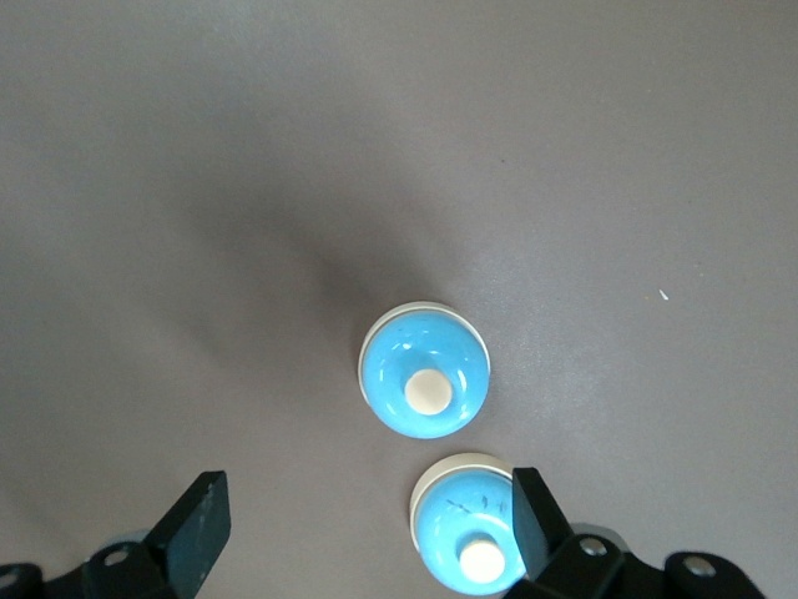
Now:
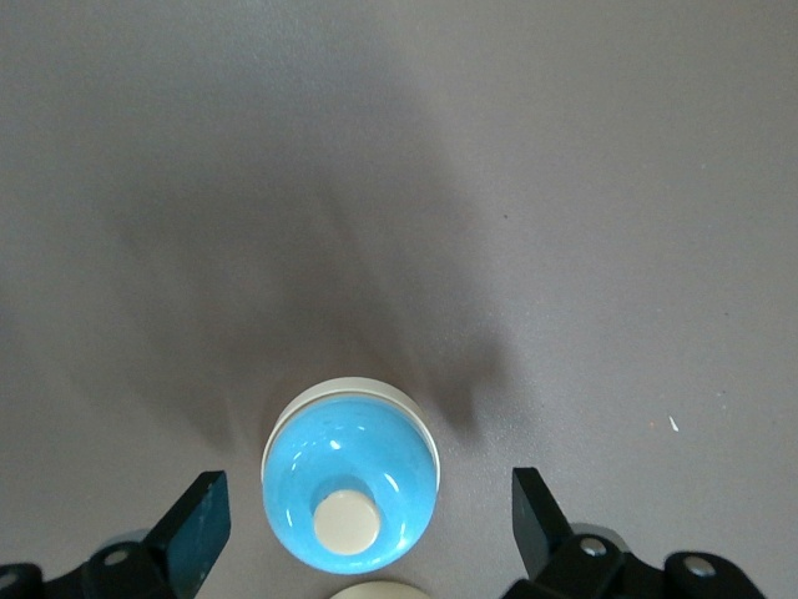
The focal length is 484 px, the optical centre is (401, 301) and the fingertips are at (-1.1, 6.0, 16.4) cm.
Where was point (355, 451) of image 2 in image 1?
[423, 346]
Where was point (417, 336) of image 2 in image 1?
[452, 263]
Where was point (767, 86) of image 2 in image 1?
[688, 17]
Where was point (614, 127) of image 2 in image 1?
[572, 75]
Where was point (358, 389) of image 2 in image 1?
[417, 308]
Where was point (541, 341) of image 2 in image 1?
[548, 249]
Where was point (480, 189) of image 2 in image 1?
[479, 143]
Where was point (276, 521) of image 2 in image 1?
[377, 406]
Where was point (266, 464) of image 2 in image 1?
[362, 371]
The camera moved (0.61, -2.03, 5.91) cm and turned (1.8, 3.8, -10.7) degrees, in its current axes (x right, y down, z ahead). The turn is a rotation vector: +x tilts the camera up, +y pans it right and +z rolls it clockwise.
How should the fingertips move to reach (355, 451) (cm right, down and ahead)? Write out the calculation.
Same point in image 1: (423, 346)
Lens distortion: small
With the camera's turn undone = (423, 346) rotated by (-1.8, -3.8, 10.7) degrees = (381, 362)
Disparity in y = 362 − 451 = -89 px
Pixels from centre = 362 − 301 = 61 px
Depth = (focal length × move down − pixels from centre × move ahead) ÷ disparity = (484 × (-2.03) − 61 × 5.91) ÷ (-89) = (-982.52 − 360.51) ÷ (-89) = -1343.03 ÷ (-89) = 15.1 cm
Right of the camera = (x − centre x) × depth ÷ focal length = (355 − 401) × 15.1 ÷ 484 = -1.4 cm
Down from the camera = (y − centre y) × depth ÷ focal length = (451 − 301) × 15.1 ÷ 484 = 4.7 cm
From the fingertips = (right, down, depth) − fingertips = (-1.4, 4.7, 15.1) − (-1.1, 6.0, 16.4) = (-0.3, -1.3, -1.3) cm
Would the fingertips close on that exact spot? maybe
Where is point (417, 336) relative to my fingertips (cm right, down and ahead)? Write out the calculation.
Same point in image 1: (452, 263)
Lens distortion: small
With the camera's turn undone = (452, 263) rotated by (-1.8, -3.8, 10.7) degrees = (425, 285)
Disparity in y = 285 − 336 = -51 px
Pixels from centre = 285 − 301 = -16 px
Depth = (focal length × move down − pixels from centre × move ahead) ÷ disparity = (484 × (-2.03) − (-16) × 5.91) ÷ (-51) = (-982.52 − (-94.56)) ÷ (-51) = -887.96 ÷ (-51) = 17.4 cm
Right of the camera = (x − centre x) × depth ÷ focal length = (417 − 401) × 17.4 ÷ 484 = 0.6 cm
Down from the camera = (y − centre y) × depth ÷ focal length = (336 − 301) × 17.4 ÷ 484 = 1.3 cm
From the fingertips = (right, down, depth) − fingertips = (0.6, 1.3, 17.4) − (-1.1, 6.0, 16.4) = (1.7, -4.7, 1.0) cm
Would the fingertips close on that exact spot? no
